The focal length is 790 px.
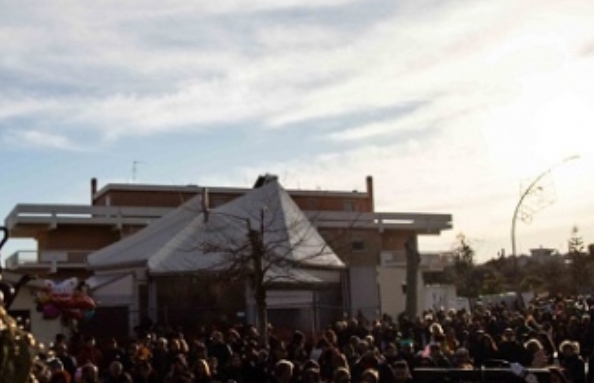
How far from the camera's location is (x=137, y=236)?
27.8 metres

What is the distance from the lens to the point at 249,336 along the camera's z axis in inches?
734

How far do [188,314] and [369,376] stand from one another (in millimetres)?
13971

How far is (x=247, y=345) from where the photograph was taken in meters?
16.0

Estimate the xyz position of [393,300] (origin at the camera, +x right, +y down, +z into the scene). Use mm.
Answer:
(4740, 5456, 40311)

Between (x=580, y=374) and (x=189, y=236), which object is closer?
(x=580, y=374)

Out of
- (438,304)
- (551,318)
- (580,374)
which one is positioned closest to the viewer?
(580,374)

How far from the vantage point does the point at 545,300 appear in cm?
5020

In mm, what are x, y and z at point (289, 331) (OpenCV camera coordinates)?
(-249, 4367, 24778)

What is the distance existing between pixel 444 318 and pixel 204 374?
56.4 feet

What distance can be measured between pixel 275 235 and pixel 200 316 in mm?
4611

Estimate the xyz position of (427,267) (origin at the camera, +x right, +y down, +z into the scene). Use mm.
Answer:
(10060, 5958, 63149)

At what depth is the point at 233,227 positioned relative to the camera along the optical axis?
73.2ft

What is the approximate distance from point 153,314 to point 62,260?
24304 millimetres

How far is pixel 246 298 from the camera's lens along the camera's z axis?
24.7 meters

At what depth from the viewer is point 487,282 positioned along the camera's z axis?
55285 mm

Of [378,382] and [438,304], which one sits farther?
[438,304]

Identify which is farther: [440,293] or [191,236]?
[440,293]

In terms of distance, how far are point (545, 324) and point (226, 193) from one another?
33.2 m

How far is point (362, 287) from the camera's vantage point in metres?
31.7

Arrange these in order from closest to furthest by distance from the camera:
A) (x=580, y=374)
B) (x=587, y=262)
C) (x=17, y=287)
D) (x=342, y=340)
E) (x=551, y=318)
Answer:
(x=17, y=287)
(x=580, y=374)
(x=342, y=340)
(x=551, y=318)
(x=587, y=262)

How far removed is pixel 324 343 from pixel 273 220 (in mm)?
5638

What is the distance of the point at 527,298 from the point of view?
50365mm
